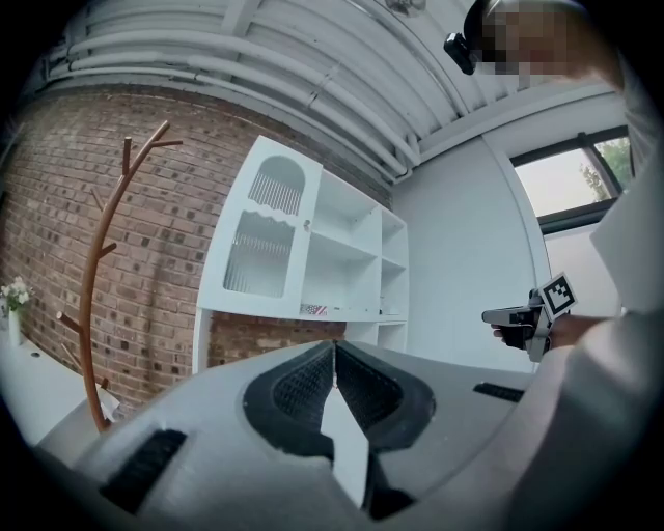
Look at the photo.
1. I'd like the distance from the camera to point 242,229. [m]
0.426
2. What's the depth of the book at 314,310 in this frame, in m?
0.611
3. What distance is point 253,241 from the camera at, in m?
0.442
